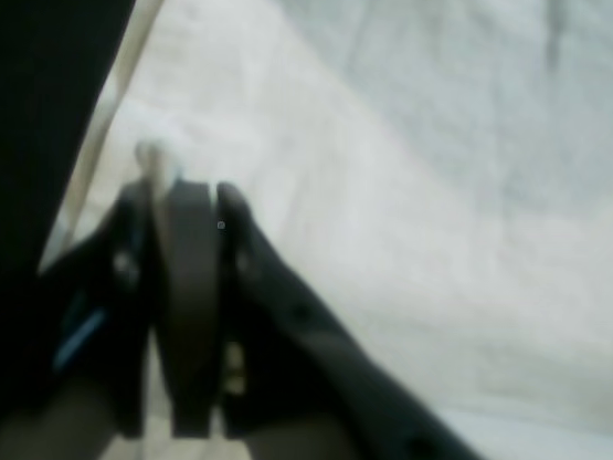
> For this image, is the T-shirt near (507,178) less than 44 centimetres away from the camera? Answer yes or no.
yes
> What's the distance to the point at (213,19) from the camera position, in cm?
about 20.1 centimetres
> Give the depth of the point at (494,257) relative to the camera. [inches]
about 7.8 inches
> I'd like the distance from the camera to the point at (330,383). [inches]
about 2.9 inches
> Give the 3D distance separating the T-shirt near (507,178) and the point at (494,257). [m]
about 0.026 metres
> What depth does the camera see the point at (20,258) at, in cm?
about 17.3 centimetres
